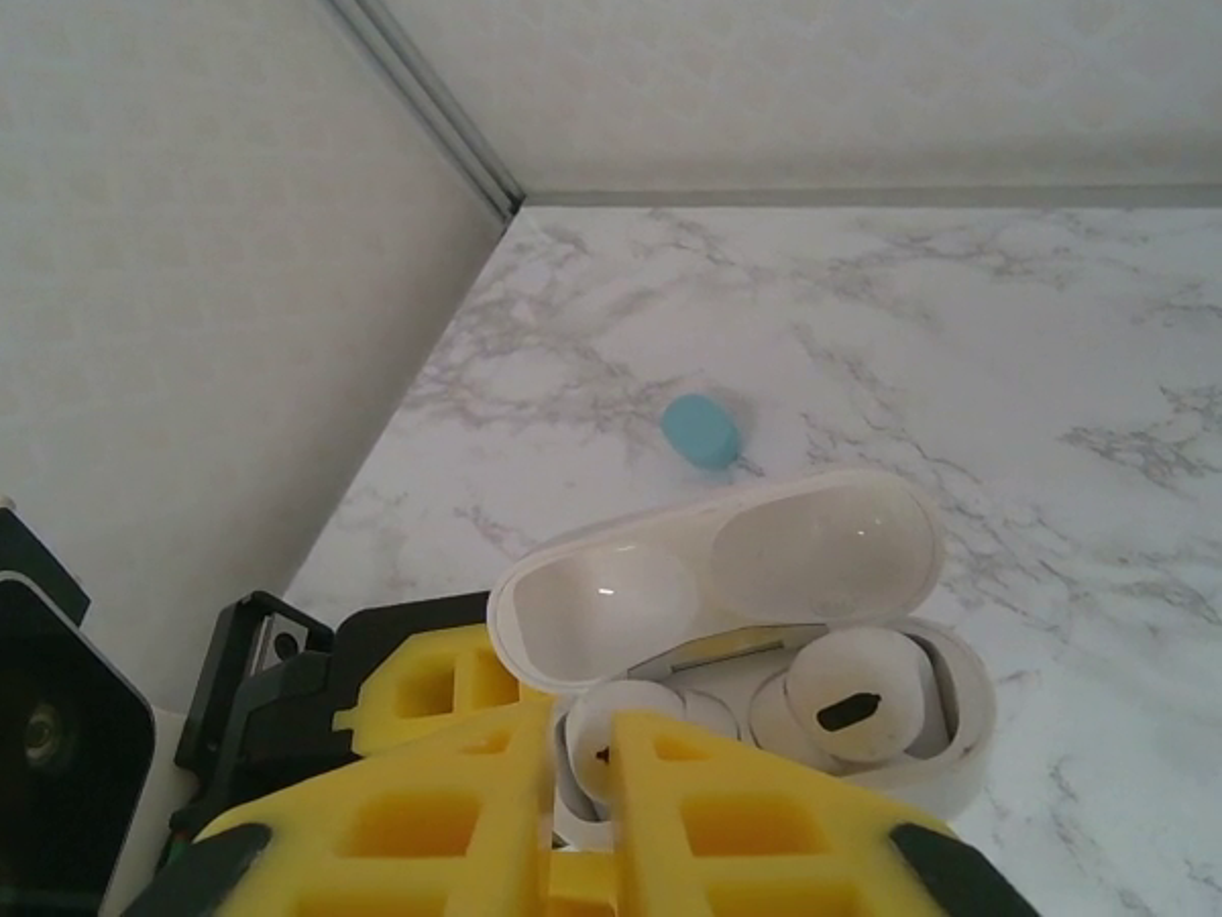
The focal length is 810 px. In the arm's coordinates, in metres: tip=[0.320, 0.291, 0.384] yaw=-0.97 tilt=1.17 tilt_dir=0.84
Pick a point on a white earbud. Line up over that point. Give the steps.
White earbud: at (852, 708)
Spot straight below the gripper: (602, 751)
Gap right in the picture ≈ 0.027 m
Gap up in the picture ≈ 0.004 m
Picture right, in the arm's axes = (cos(yaw), sin(yaw)) = (cos(-0.97), sin(-0.97)) = (0.565, -0.825)
Picture up, in the arm's axes = (-sin(yaw), cos(yaw)) = (0.825, 0.565)
Move = gap right × picture right + gap up × picture up = 0.027 × (0.565, -0.825) + 0.004 × (0.825, 0.565) = (0.019, -0.020) m
Target = tip + move = (0.320, 0.291) + (0.019, -0.020) = (0.339, 0.271) m
Distance to move = √(0.019² + (-0.020)²) = 0.028 m
Lined up before the move (within 0.02 m)? 0.028 ≥ 0.02, so no
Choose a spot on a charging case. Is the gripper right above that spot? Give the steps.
Charging case: at (697, 596)
Spot straight below the gripper: (602, 751)
Gap right in the picture ≈ 0.012 m
Gap up in the picture ≈ 0.020 m
Picture right, in the arm's axes = (cos(yaw), sin(yaw)) = (cos(-0.97), sin(-0.97)) = (0.565, -0.825)
Picture up, in the arm's axes = (-sin(yaw), cos(yaw)) = (0.825, 0.565)
Move = gap right × picture right + gap up × picture up = 0.012 × (0.565, -0.825) + 0.020 × (0.825, 0.565) = (0.023, 0.001) m
Target = tip + move = (0.320, 0.291) + (0.023, 0.001) = (0.343, 0.292) m
Distance to move = √(0.023² + 0.001²) = 0.023 m
Lined up (within 0.02 m)? 0.023 ≥ 0.02, so no
